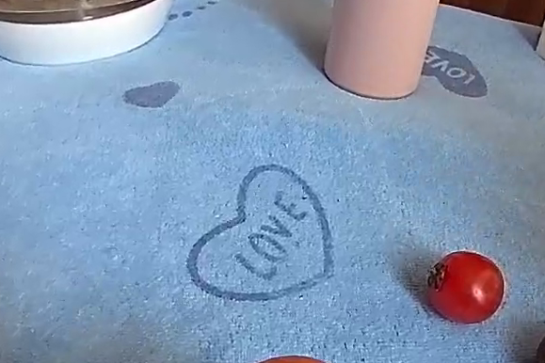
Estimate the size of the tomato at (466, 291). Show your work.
Physical size ~ 2.8 cm
Edges: (466, 251), (466, 323)
Size in the image = 323 - 251 = 72 px
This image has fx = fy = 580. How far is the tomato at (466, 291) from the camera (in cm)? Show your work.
Depth = focal length * physical size / size in the image = 580 * 2.8 / 72 = 22.6 cm
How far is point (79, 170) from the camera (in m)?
0.257
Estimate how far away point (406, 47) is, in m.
0.338
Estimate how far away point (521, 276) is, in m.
0.251
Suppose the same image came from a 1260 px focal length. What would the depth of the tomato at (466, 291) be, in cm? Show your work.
Depth = focal length * physical size / size in the image = 1260 * 2.8 / 72 = 49.0 cm
